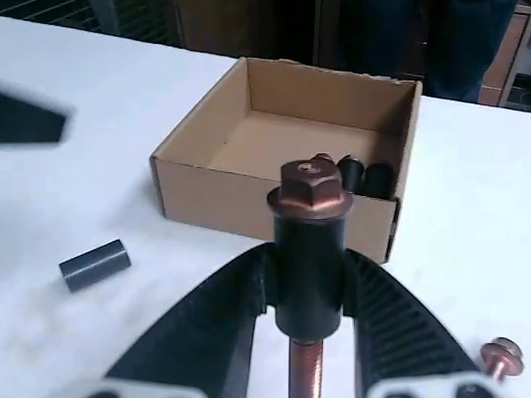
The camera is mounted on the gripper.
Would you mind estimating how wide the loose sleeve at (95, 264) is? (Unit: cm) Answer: roughly 1.8 cm
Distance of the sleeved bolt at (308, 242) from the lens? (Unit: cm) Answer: roughly 11.5 cm
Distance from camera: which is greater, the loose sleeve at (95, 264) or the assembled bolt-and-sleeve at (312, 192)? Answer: the loose sleeve
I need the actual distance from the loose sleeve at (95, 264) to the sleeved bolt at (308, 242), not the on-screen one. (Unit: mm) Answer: roughly 182 mm
